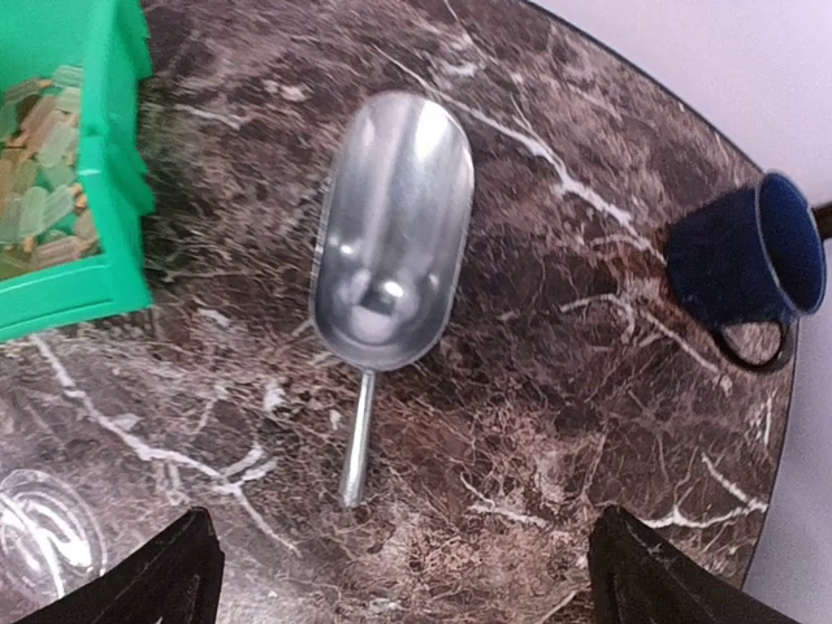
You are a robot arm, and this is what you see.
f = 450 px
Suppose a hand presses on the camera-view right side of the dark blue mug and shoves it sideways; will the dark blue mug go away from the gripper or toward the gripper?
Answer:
toward the gripper
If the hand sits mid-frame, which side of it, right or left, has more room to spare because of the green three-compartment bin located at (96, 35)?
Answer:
right
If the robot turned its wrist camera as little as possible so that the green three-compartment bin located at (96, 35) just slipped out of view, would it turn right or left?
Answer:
right
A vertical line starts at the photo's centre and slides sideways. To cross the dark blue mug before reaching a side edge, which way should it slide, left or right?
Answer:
right
